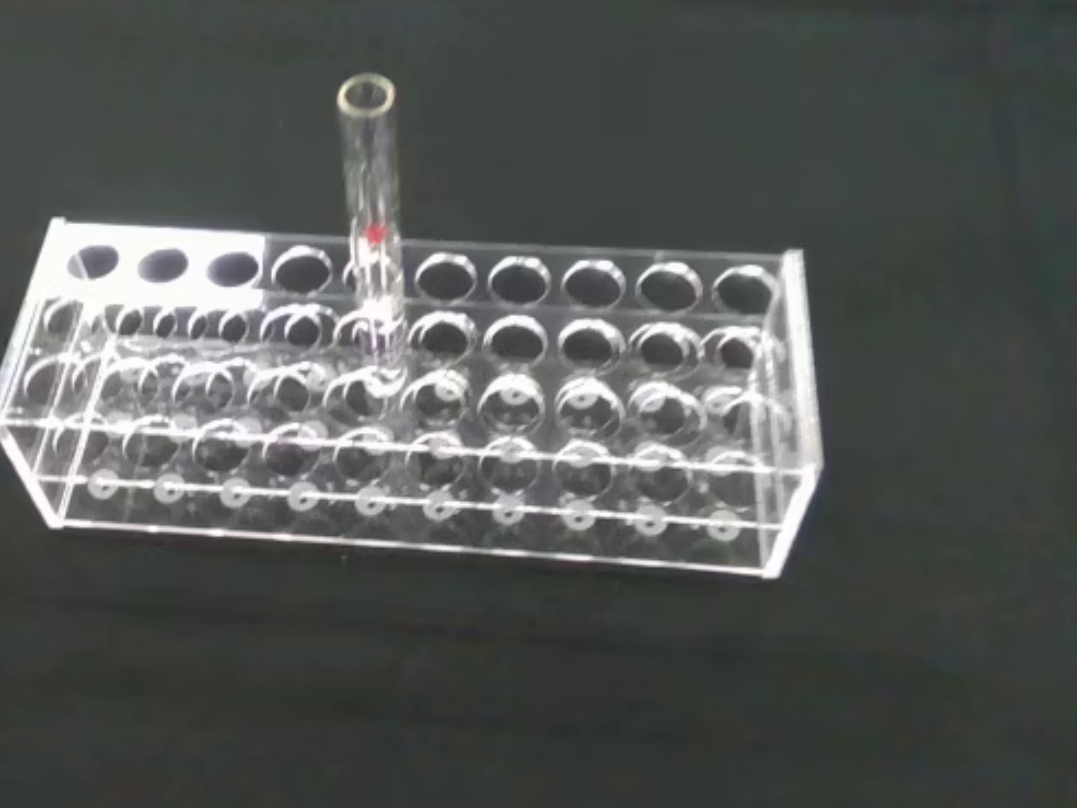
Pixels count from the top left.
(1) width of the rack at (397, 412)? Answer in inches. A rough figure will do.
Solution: About 4 inches
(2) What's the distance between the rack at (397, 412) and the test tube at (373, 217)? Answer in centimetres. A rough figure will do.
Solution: About 7 centimetres
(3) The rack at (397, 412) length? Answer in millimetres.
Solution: About 248 millimetres
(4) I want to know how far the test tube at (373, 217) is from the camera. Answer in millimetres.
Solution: About 404 millimetres
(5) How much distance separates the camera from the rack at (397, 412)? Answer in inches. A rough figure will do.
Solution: About 17 inches
